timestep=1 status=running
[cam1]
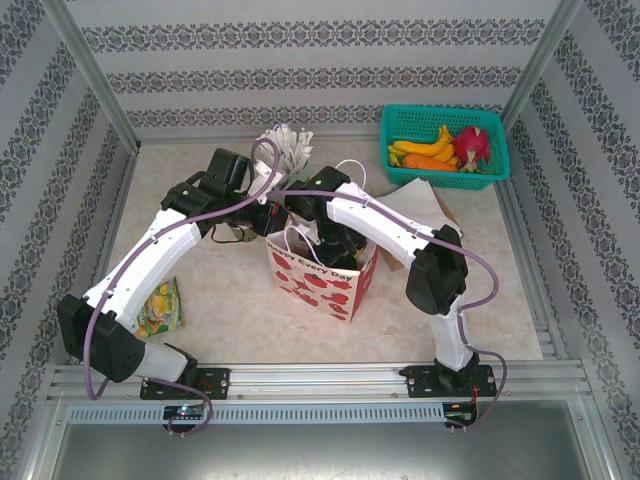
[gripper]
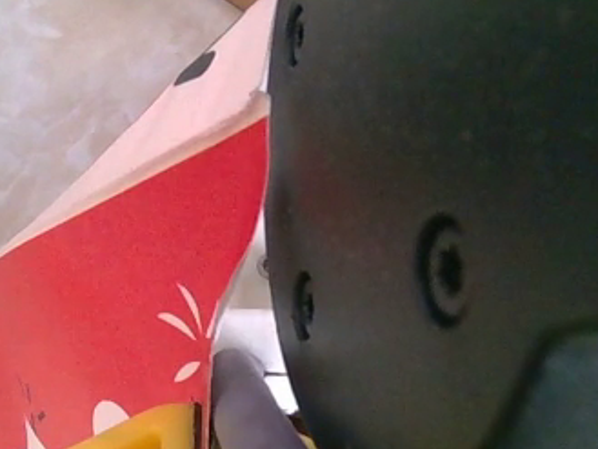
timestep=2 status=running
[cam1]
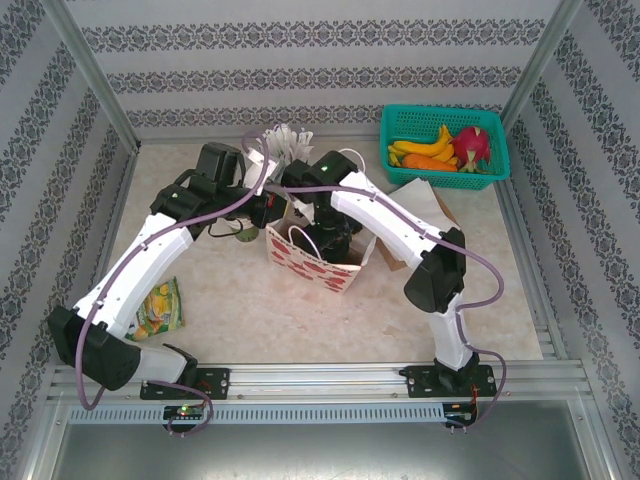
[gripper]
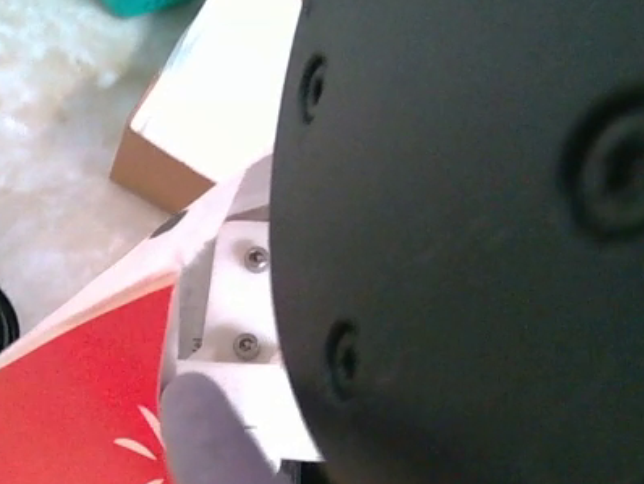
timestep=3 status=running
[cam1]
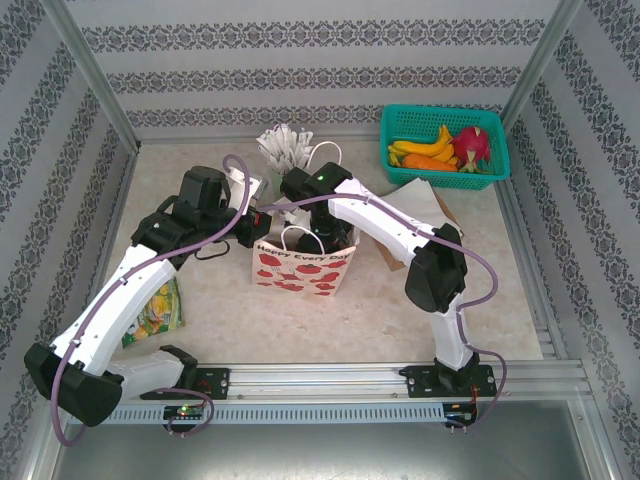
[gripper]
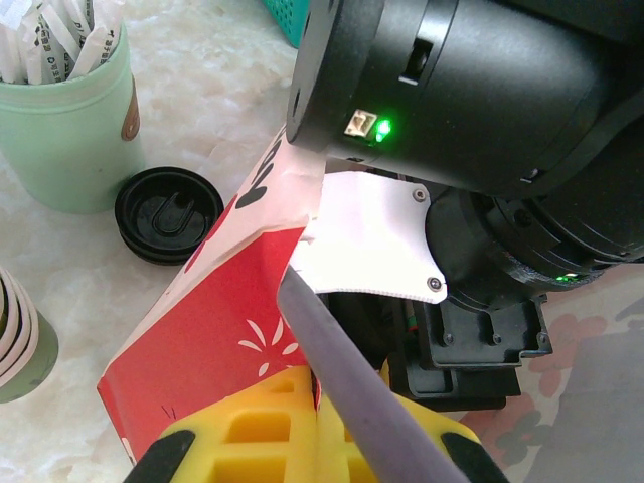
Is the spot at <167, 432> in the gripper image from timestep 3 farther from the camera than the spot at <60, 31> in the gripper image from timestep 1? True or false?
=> false
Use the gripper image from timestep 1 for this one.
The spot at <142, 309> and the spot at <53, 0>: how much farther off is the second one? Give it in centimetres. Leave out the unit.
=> 22.7
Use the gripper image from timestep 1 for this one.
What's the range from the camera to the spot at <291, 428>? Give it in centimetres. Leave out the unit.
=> 7.5
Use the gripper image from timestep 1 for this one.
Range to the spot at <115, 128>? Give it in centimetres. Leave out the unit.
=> 34.3
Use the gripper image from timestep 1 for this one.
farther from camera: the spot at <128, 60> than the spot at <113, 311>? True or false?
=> true
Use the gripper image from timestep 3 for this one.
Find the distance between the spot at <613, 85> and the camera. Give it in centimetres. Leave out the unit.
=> 7.6
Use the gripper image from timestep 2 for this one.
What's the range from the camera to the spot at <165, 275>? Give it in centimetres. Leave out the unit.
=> 12.9
